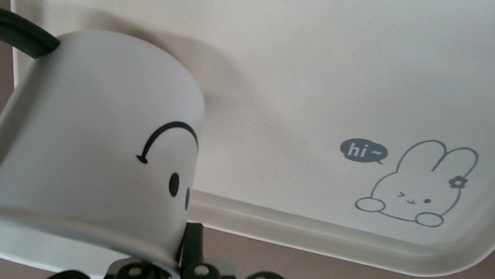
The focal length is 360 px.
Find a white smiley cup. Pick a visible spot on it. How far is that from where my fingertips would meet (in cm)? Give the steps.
Where the fingertips would meet: pixel (176, 256), depth ≈ 16.4 cm
White smiley cup: pixel (79, 181), depth ≈ 11.5 cm
Ahead = object depth − fingertip depth = 11.5 − 16.4 = -4.9 cm
Right of the fingertips ≈ -2.8 cm
Down from the fingertips ≈ -4.3 cm
Total distance = √(ahead² + right² + down²) = √((-4.9)² + (-2.8)² + (-4.3)²) = 7.1 cm
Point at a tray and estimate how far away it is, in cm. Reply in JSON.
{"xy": [328, 17], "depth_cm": 17.1}
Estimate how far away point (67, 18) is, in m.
0.182
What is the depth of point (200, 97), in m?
0.178
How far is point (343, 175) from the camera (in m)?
0.219
